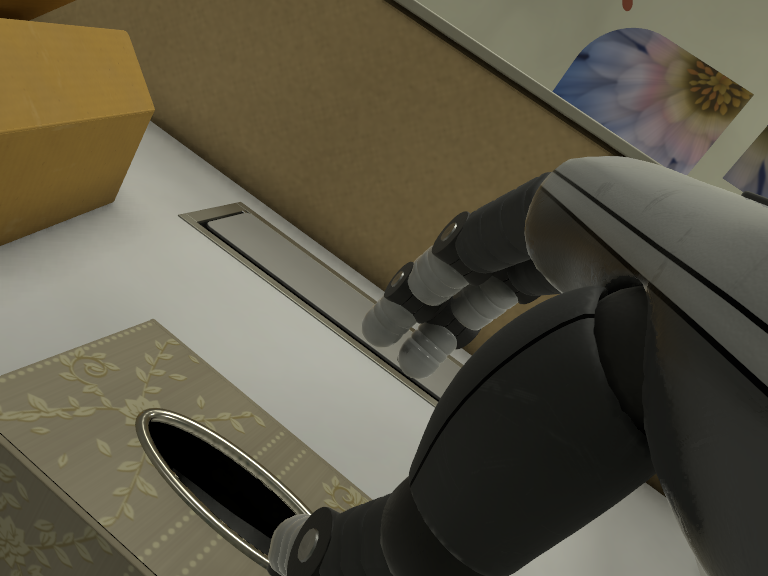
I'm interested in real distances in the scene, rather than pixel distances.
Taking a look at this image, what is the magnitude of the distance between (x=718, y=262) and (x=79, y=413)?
0.791ft

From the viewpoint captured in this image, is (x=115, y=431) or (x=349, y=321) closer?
(x=115, y=431)

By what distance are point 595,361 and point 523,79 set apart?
0.61m

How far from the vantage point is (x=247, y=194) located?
0.74 metres

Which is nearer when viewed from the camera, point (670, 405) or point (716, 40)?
point (670, 405)

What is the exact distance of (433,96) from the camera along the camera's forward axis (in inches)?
26.26

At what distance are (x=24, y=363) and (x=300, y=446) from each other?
0.17 metres

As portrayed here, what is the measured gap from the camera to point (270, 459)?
28.2 centimetres

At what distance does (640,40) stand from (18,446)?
99.40 inches

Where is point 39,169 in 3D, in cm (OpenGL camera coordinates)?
(-22.7, 7.8, -40.2)

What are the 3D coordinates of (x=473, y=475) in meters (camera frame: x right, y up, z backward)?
(0.013, -0.027, -0.089)

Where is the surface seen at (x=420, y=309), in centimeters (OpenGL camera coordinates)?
(1.1, -0.7, -18.8)

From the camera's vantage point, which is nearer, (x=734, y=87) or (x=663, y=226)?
(x=663, y=226)

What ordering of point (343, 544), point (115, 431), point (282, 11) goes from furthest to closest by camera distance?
1. point (282, 11)
2. point (115, 431)
3. point (343, 544)

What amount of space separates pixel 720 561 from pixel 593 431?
2.1cm

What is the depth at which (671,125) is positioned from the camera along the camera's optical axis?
231.2 cm

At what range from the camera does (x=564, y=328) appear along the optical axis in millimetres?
84

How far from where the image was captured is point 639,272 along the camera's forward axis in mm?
85

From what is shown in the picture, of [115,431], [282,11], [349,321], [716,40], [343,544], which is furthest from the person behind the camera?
[716,40]

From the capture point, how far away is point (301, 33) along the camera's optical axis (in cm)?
69.2

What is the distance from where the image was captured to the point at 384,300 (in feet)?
0.63

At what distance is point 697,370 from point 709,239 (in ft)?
0.07

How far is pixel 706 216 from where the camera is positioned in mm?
83
